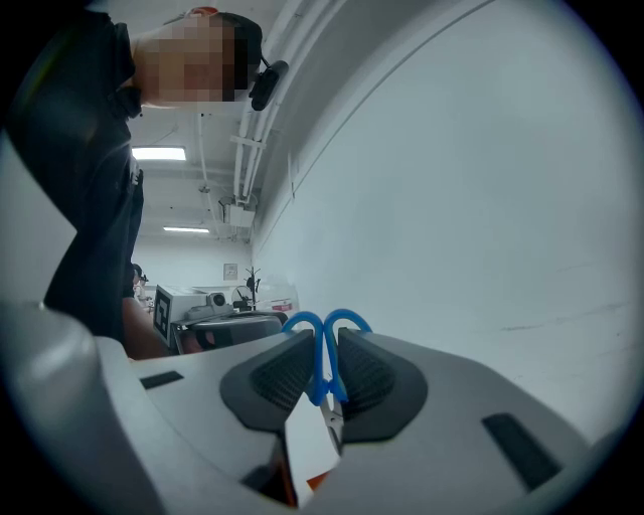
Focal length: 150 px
- The point at 461,194 further away than the point at 371,199?
1) No
2) Yes
- 1
- What distance is the point at 227,149 from the camera at?
1) 166 centimetres
2) 238 centimetres
3) 341 centimetres
- 1
- Is the point at 201,224 nearer to the camera than the point at 415,275, or the other way round?
1) the point at 415,275
2) the point at 201,224
- 1
